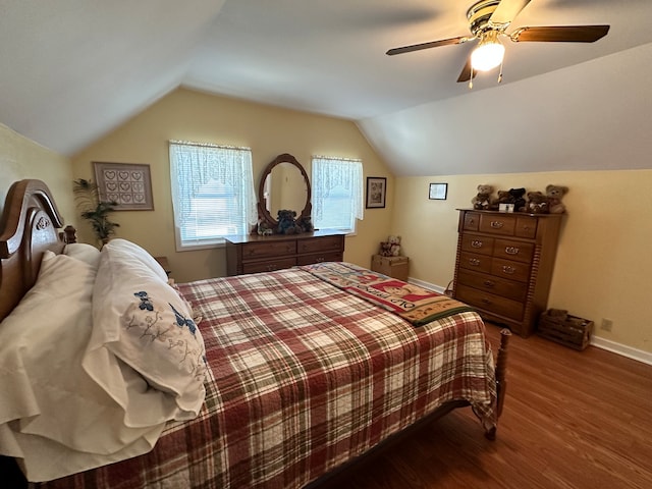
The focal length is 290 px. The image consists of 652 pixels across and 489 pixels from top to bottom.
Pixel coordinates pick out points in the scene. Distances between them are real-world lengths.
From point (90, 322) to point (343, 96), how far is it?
9.94 ft

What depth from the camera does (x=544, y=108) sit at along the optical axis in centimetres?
262

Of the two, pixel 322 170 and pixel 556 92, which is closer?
pixel 556 92

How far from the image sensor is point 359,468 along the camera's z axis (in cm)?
133

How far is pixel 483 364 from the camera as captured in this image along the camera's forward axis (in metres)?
1.63

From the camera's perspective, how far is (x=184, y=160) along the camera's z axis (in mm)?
3119

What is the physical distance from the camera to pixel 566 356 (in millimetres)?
2703

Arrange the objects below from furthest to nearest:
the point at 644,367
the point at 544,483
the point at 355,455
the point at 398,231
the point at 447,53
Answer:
the point at 398,231
the point at 644,367
the point at 447,53
the point at 544,483
the point at 355,455

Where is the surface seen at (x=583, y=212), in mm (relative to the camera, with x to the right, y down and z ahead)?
(2623, -327, 2922)

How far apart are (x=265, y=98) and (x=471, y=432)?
11.7 feet

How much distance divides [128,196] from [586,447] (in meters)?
4.14

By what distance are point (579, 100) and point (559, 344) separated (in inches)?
90.0

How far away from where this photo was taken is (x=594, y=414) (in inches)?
78.6

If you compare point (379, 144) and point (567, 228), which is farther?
point (379, 144)

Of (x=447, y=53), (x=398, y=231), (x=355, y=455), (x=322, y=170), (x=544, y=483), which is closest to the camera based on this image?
(x=355, y=455)

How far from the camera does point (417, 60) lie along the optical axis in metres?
2.21

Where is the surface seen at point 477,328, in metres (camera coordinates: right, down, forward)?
(0.88, 0.49, 1.67)

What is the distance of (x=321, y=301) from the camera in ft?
6.11

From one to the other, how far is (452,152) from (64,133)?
12.6 ft

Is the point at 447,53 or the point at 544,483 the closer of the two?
the point at 544,483

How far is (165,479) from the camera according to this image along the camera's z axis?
34.5 inches

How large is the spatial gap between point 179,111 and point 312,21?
1948 mm

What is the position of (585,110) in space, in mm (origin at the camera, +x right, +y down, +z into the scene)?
(2213, -1143, 2445)
